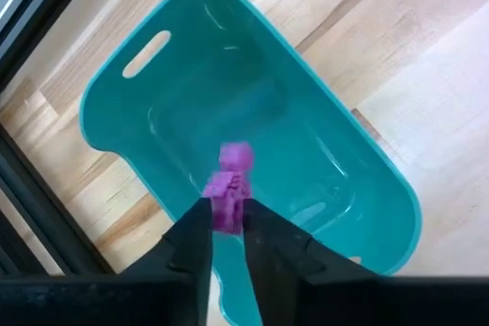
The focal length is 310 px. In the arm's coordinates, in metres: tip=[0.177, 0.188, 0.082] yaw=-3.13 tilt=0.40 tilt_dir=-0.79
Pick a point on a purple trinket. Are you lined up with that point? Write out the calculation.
Purple trinket: pixel (227, 186)
Where the gripper would land: (228, 212)
Offset right in the image: about 0.001 m
Offset up in the image: about 0.009 m
Image right, in the arm's axes = (cos(yaw), sin(yaw)) = (cos(-3.13), sin(-3.13)) = (-1.000, -0.012)
Image up, in the arm's axes = (-sin(yaw), cos(yaw)) = (0.012, -1.000)
Move = offset right * image right + offset up * image up = 0.001 * (-1.000, -0.012) + 0.009 * (0.012, -1.000) = (-0.001, -0.009) m
Target = tip + move = (0.177, 0.188) + (-0.001, -0.009) = (0.176, 0.179) m
Distance to move = sqrt((-0.001)^2 + (-0.009)^2) = 0.009 m
Lined up (within 0.02 m)? 0.009 < 0.02, so yes
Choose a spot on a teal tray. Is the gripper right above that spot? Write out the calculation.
Teal tray: pixel (177, 90)
Where the gripper would land: (228, 212)
Offset right in the image: about -0.049 m
Offset up in the image: about 0.058 m
Image right, in the arm's axes = (cos(yaw), sin(yaw)) = (cos(-3.13), sin(-3.13)) = (-1.000, -0.012)
Image up, in the arm's axes = (-sin(yaw), cos(yaw)) = (0.012, -1.000)
Move = offset right * image right + offset up * image up = -0.049 * (-1.000, -0.012) + 0.058 * (0.012, -1.000) = (0.050, -0.057) m
Target = tip + move = (0.177, 0.188) + (0.050, -0.057) = (0.227, 0.131) m
Distance to move = sqrt(0.050^2 + (-0.057)^2) = 0.076 m
Lined up (within 0.02 m)? 0.076 >= 0.02, so no
